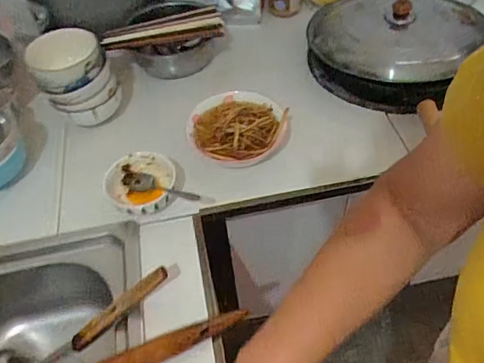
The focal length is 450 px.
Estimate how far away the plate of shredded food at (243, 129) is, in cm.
78.8
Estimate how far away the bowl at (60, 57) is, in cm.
77.7
